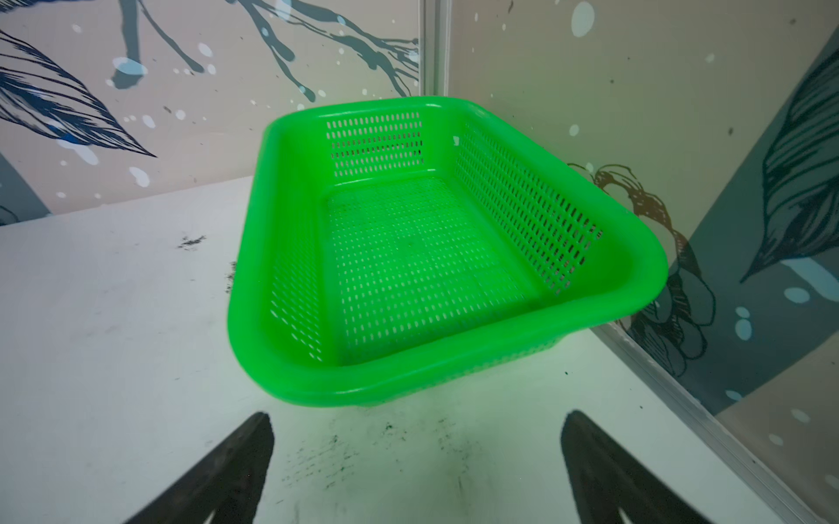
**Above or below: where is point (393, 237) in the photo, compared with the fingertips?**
above

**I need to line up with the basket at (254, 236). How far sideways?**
10.9 centimeters to the left

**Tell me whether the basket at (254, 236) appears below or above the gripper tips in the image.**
above

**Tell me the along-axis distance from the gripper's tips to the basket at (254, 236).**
12.3 centimeters

